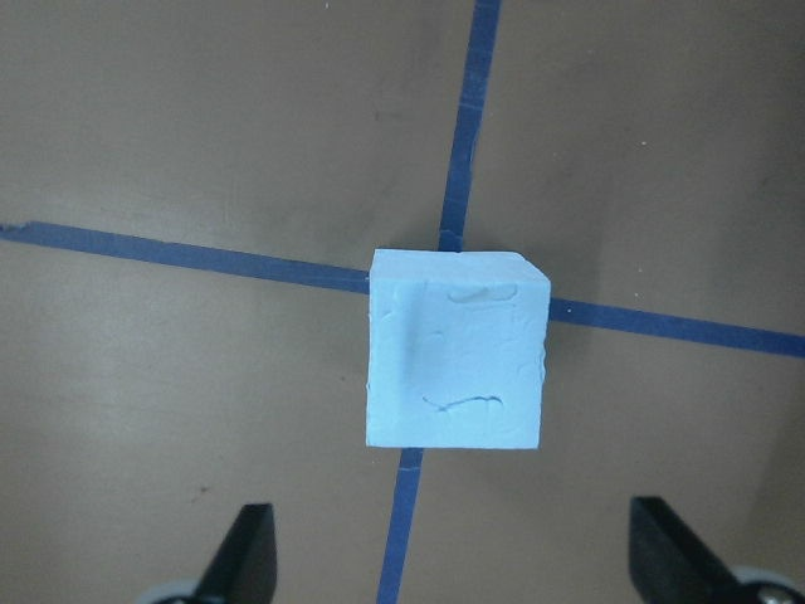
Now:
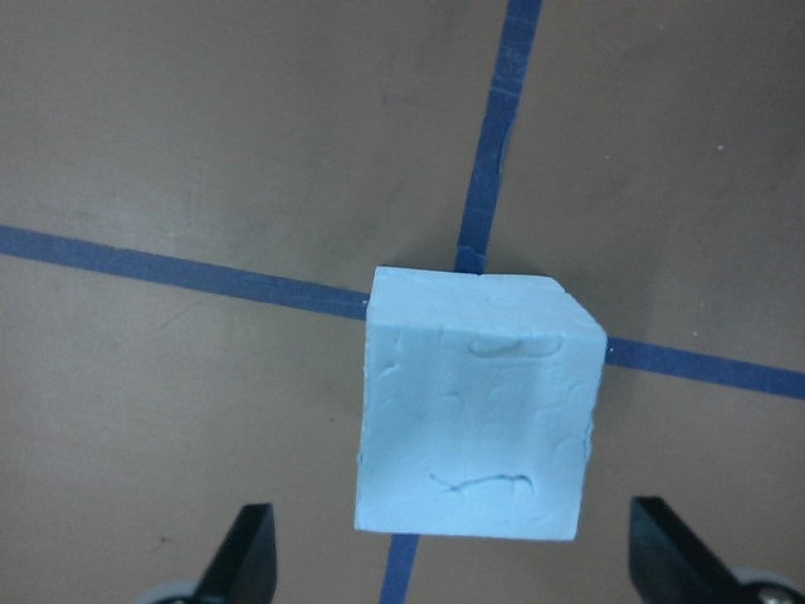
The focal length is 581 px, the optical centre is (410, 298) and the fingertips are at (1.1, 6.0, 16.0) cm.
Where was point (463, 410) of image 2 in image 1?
[445, 345]
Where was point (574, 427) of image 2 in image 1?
[531, 355]
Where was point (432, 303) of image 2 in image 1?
[419, 268]
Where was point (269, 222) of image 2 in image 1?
[288, 216]
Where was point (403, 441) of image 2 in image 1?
[401, 371]
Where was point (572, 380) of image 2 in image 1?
[527, 317]
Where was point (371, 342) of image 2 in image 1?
[374, 294]
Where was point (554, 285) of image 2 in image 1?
[517, 256]
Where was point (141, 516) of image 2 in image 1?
[184, 469]
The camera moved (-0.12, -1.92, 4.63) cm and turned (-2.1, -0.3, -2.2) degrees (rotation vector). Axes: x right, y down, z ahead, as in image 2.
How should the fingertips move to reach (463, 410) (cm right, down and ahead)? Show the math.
In image 1: (445, 345)
Lens distortion: small
Without the rotation = (445, 345) rotated by (2.1, 0.3, 2.2) degrees = (447, 325)
Shift in y = 325 - 410 = -85 px
Pixels from centre = 325 - 298 = 27 px
Depth = (focal length · move down - pixels from centre · move ahead) / shift = (581 · (-1.92) - 27 · 4.63) / (-85) = (-1115.52 - 125.01) / (-85) = -1240.53 / (-85) = 14.6 cm
Right of the camera = (x - centre x) · depth / focal length = (463 - 410) · 14.6 / 581 = 1.3 cm
Down from the camera = (y - centre y) · depth / focal length = (410 - 298) · 14.6 / 581 = 2.8 cm
Offset = (right, down, depth) - fingertips = (1.3, 2.8, 14.6) - (1.1, 6.0, 16.0) = (0.2, -3.2, -1.4) cm
Between the fingers? no
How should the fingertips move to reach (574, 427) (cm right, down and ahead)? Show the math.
In image 1: (531, 355)
Lens distortion: small
Without the rotation = (531, 355) rotated by (2.1, 0.3, 2.2) degrees = (532, 338)
Shift in y = 338 - 427 = -89 px
Pixels from centre = 338 - 298 = 40 px
Depth = (focal length · move down - pixels from centre · move ahead) / shift = (581 · (-1.92) - 40 · 4.63) / (-89) = (-1115.52 - 185.2) / (-89) = -1300.72 / (-89) = 14.6 cm
Right of the camera = (x - centre x) · depth / focal length = (574 - 410) · 14.6 / 581 = 4.1 cm
Down from the camera = (y - centre y) · depth / focal length = (427 - 298) · 14.6 / 581 = 3.2 cm
Offset = (right, down, depth) - fingertips = (4.1, 3.2, 14.6) - (1.1, 6.0, 16.0) = (3.0, -2.8, -1.4) cm
Between the fingers? no
